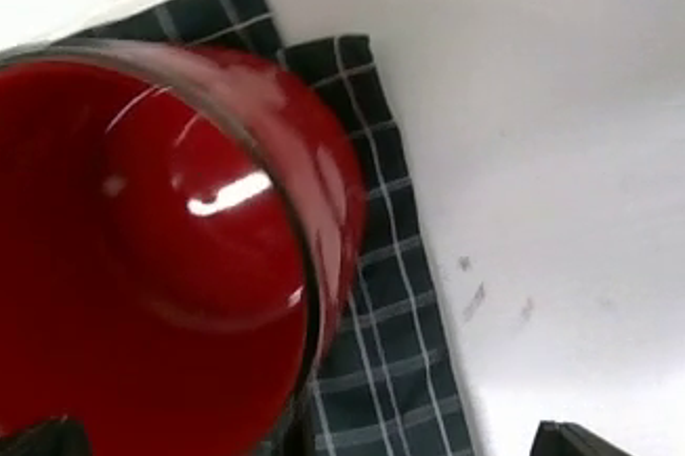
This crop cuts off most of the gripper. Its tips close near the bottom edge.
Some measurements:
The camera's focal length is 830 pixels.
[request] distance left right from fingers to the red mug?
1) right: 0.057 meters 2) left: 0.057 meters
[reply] 2)
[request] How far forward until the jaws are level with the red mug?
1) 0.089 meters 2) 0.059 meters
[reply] 1)
